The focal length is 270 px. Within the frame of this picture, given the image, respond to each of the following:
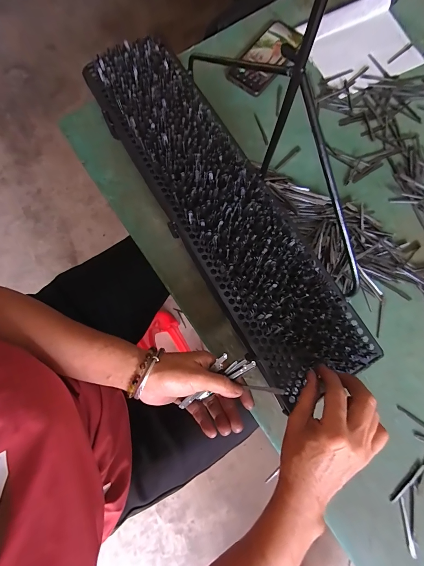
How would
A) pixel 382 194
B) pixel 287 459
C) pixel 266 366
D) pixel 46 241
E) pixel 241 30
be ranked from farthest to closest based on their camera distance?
pixel 46 241, pixel 241 30, pixel 382 194, pixel 266 366, pixel 287 459

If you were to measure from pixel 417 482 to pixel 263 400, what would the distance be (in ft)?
0.749

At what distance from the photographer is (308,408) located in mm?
291

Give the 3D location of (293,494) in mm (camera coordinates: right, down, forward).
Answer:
(76, 197, 255)

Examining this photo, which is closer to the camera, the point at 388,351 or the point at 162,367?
the point at 162,367

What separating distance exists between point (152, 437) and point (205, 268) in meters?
0.266

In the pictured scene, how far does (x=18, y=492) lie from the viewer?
0.633ft

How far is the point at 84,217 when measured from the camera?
1162 mm

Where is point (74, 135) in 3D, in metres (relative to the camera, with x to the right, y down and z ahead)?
(-0.247, -0.265, 0.492)

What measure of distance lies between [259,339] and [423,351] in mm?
272

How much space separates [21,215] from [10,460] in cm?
120.6

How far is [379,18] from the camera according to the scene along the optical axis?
55.4 cm

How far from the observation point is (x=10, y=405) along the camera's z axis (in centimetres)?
21.4

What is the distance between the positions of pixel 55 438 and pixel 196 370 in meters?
0.137

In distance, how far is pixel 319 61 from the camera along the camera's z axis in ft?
1.737

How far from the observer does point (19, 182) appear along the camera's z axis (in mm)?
1222

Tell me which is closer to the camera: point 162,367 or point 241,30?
point 162,367

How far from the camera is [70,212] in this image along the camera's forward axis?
46.57 inches

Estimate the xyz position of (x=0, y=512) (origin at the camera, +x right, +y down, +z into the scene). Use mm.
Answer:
(-140, 152, 182)

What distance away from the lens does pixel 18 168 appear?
3.895 feet

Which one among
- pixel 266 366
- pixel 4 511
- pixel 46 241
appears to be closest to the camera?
pixel 4 511

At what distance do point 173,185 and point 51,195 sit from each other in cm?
108.5

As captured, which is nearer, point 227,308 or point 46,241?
point 227,308
